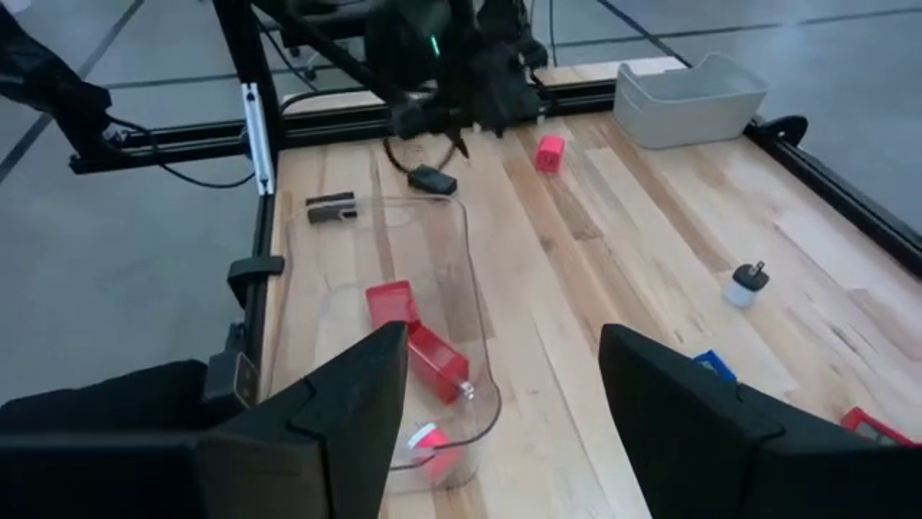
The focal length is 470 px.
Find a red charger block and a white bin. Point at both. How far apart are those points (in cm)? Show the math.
Red charger block: pixel (552, 143), depth ≈ 67.2 cm
White bin: pixel (683, 107), depth ≈ 66.5 cm
Difference in the image plane ≈ 19.4 cm
Depth difference = 67.2 - 66.5 = 0.7 cm
Total distance = √(difference in the image plane² + depth difference²) = √(19.4² + 0.7²) = 19.4 cm
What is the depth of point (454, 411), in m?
0.42
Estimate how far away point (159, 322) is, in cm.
158.8
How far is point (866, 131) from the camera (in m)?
2.45
